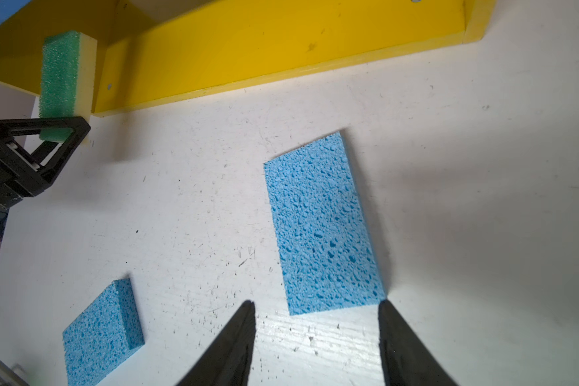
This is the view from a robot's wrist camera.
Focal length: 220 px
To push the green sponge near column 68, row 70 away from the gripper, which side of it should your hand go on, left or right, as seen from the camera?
right
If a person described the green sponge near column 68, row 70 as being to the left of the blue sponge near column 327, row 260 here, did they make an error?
no
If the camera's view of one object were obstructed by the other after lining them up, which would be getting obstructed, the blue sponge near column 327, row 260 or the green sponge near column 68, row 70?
the green sponge
